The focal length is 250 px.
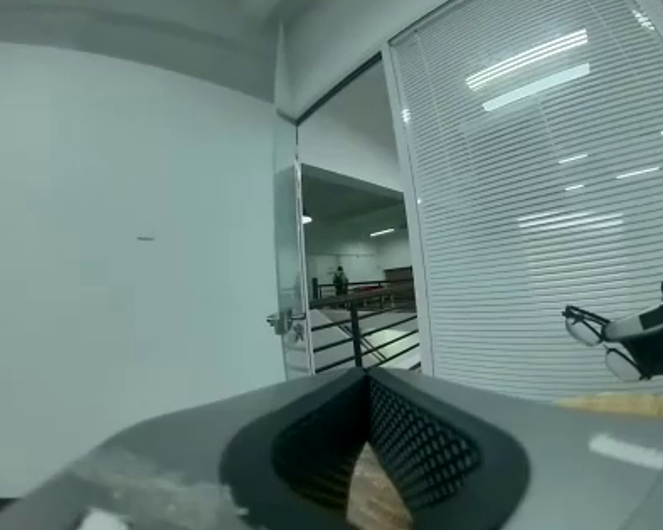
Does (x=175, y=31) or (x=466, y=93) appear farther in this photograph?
(x=175, y=31)

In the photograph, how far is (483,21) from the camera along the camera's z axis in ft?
2.236

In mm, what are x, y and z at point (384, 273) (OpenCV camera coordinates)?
(945, 161, 4475)

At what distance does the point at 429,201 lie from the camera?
3.182 ft

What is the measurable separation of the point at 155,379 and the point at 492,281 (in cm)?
161.5

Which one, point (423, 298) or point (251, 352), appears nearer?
point (423, 298)

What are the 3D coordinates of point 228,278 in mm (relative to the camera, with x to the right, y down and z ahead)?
(-609, 86, 1463)

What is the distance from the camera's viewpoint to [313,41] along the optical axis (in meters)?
1.502

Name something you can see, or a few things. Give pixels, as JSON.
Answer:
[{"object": "glasses", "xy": [588, 327]}]

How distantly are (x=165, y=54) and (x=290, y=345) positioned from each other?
6.445 feet

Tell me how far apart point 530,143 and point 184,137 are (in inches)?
69.07

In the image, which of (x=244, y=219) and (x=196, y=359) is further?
(x=244, y=219)

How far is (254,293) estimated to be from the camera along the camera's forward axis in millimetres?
1565

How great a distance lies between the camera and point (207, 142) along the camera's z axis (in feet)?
4.606

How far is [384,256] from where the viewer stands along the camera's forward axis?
4456 millimetres

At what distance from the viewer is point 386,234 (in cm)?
441.7

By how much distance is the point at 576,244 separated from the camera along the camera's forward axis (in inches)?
23.47

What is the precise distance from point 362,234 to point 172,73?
3786mm
